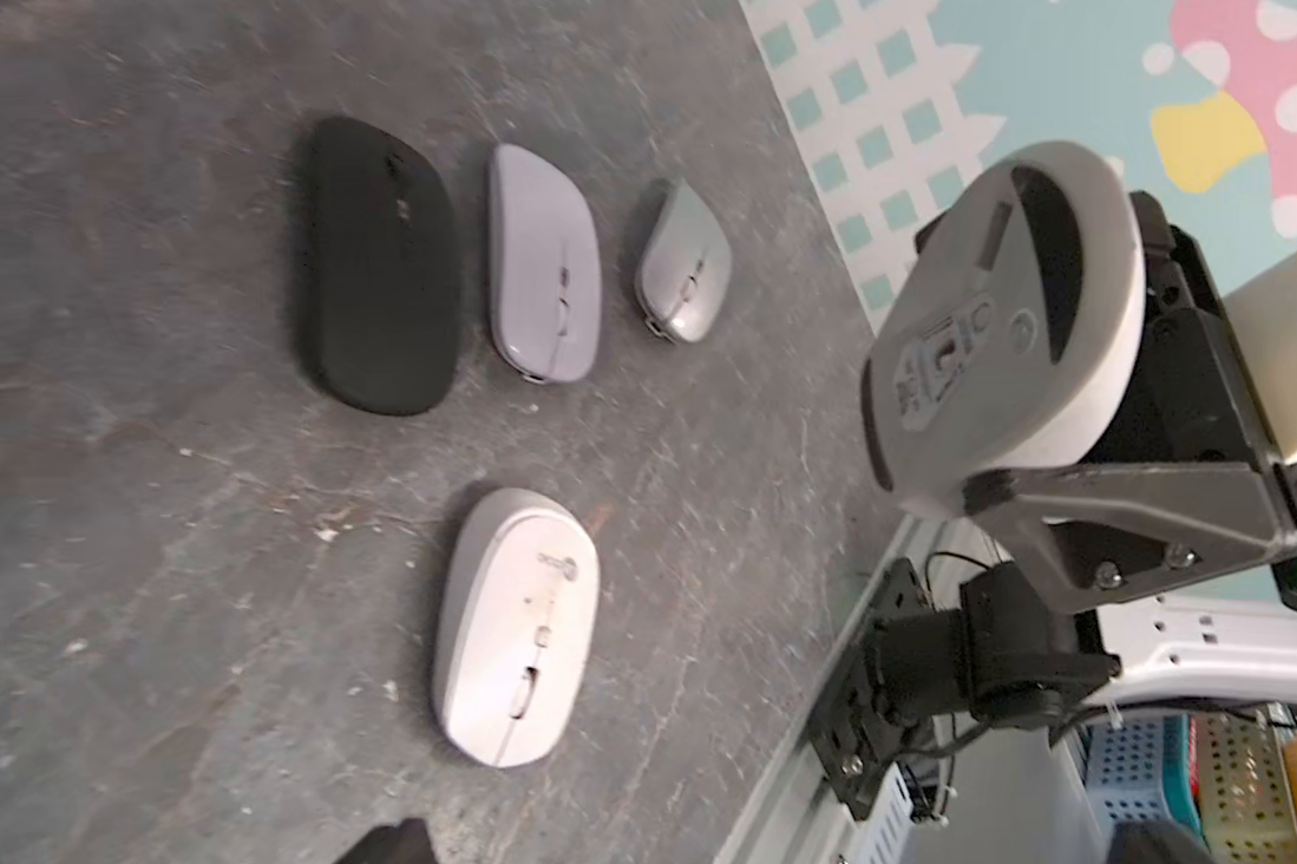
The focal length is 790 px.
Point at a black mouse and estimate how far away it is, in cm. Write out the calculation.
Pixel: (387, 254)
Edge pixels: (383, 413), (385, 132)
Span in pixels = √((385 − 383)² + (413 − 132)²) = 281 px
Actual span ≈ 10.5 cm
Depth = focal length × actual span ÷ span in pixels = 790 × 10.5 ÷ 281 = 29.5 cm
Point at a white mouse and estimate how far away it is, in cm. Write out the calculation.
Pixel: (522, 578)
Edge pixels: (441, 614), (589, 644)
Span in pixels = √((589 − 441)² + (644 − 614)²) = 151 px
Actual span ≈ 5.7 cm
Depth = focal length × actual span ÷ span in pixels = 790 × 5.7 ÷ 151 = 29.8 cm
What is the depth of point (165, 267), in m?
0.250
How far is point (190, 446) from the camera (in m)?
0.243
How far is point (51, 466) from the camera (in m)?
0.214
